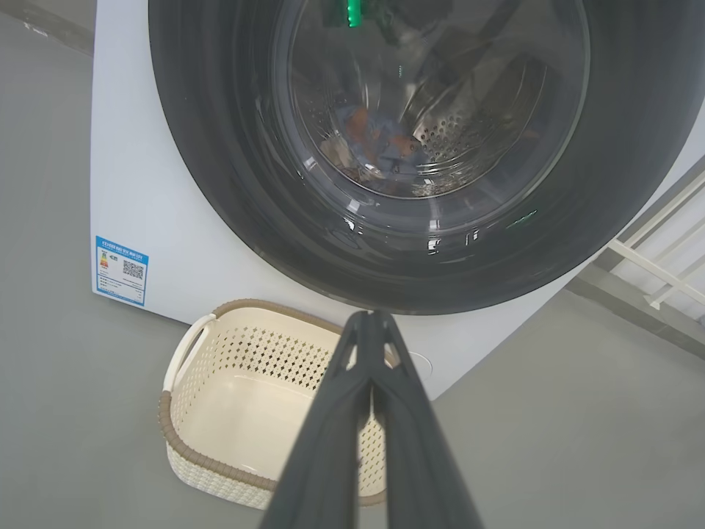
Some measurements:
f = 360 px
Looking through the camera, the white washing machine near (132, 206) is about 422 millimeters away.
Comparing how far the cream basket near (205, 459) and the point at (55, 211) are from the camera, the farther is the point at (55, 211).
Of the point at (170, 148) and the point at (617, 507), the lower depth value goes to the point at (170, 148).
The Euclidean distance from the cream basket near (205, 459) to the white washing machine near (132, 206) measures 284 millimeters.
Going straight from the point at (40, 381) to the point at (457, 320) covers 524 millimeters.
The point at (111, 43) sits 318 millimeters from the camera.
The camera is separated from the point at (40, 381) by 439 millimeters.
